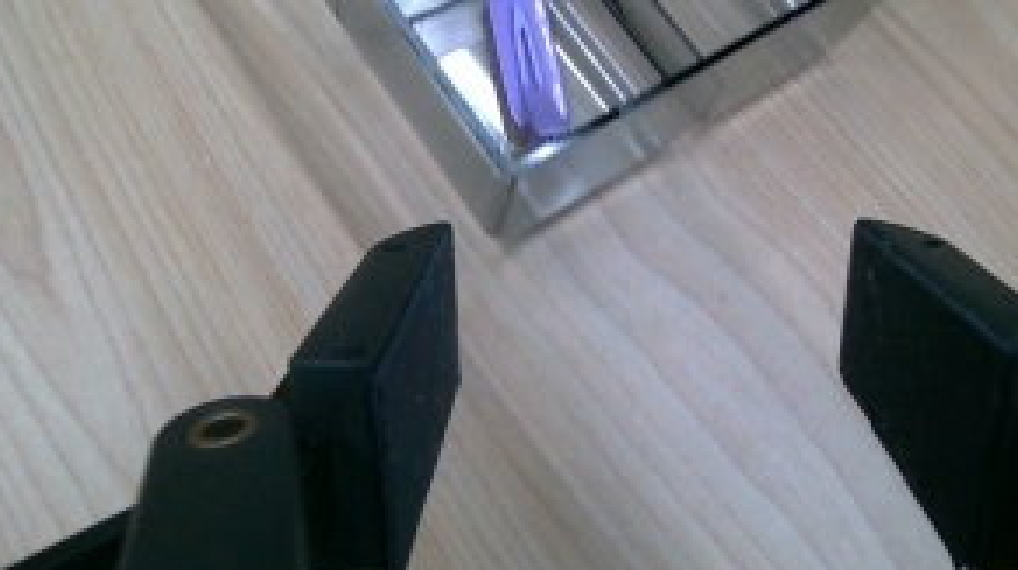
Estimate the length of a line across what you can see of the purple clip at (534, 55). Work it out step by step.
True span ≈ 1.4 cm
Edges: (497, 64), (555, 51)
Span in the image = √((555 - 497)² + (64 - 51)²) = 59 px
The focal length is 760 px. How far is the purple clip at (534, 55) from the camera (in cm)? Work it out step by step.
Depth = focal length · true span / span in the image = 760 · 1.4 / 59 = 18.0 cm
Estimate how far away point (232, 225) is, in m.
0.161
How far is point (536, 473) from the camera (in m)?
0.156
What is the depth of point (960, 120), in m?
0.216
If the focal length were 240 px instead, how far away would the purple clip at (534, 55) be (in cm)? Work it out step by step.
Depth = focal length · true span / span in the image = 240 · 1.4 / 59 = 5.7 cm
